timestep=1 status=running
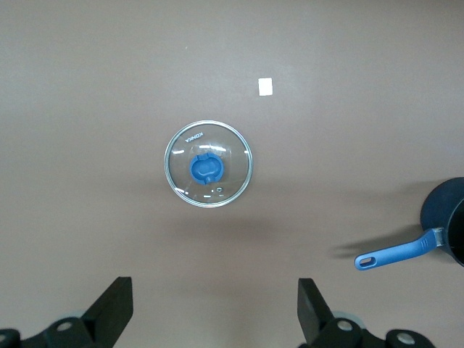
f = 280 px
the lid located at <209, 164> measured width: 17.0 centimetres
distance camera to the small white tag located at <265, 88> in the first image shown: 52.8 centimetres
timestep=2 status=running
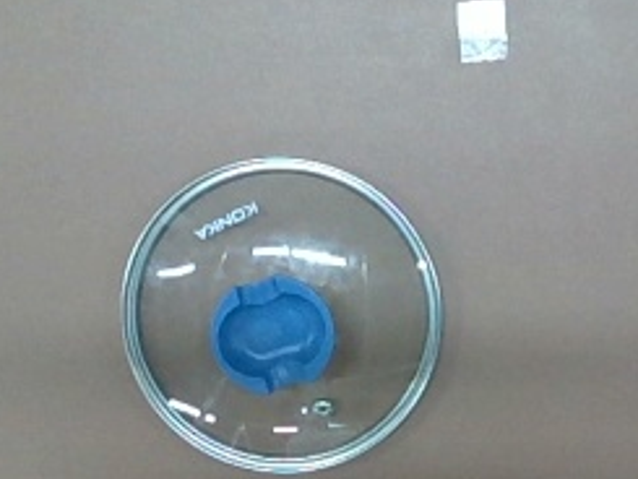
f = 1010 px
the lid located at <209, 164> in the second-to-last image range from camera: 50.3 centimetres
